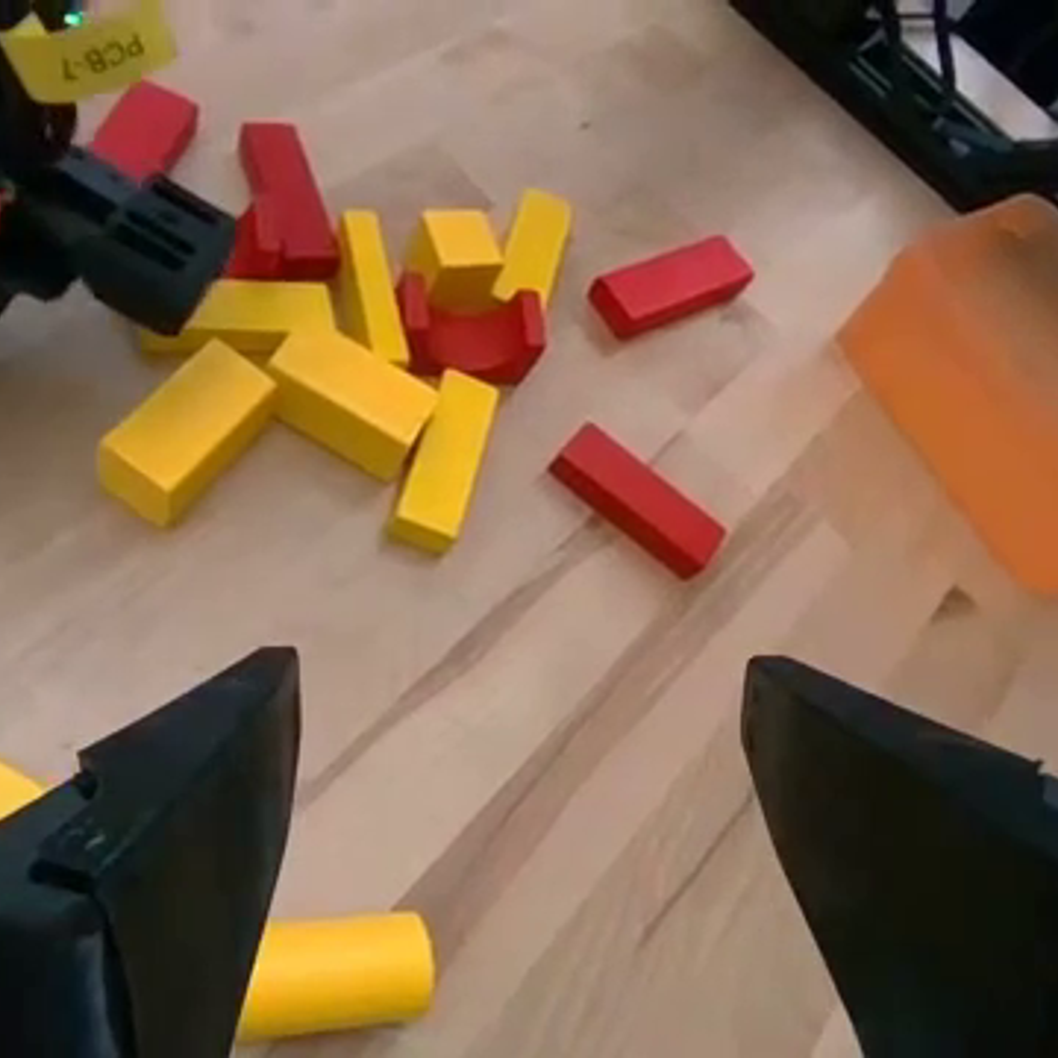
Query: check: width of the yellow block seen at (183, 436) < 1.4 cm? Write 1 for yes and 0 for no.
Result: 0
Query: Determine the length of the yellow block seen at (183, 436).
Result: 6.6 cm
Query: How far is the yellow block seen at (183, 436) away from the yellow cylinder seen at (342, 968)?
Result: 17.6 cm
